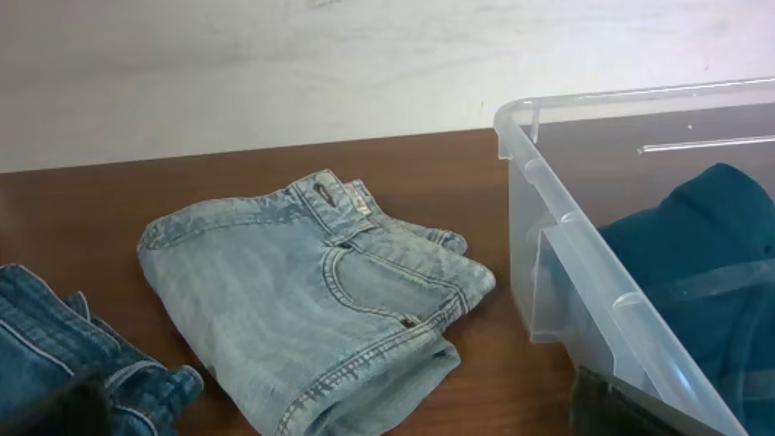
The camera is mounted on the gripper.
Could you tell me how far to the left or right the denim at <314, 289> is from the fingers?
Answer: 2.0 cm left.
Please estimate how far the denim at <314, 289> lies ahead of the gripper tips along its pointing axis.
Answer: 21.0 cm.
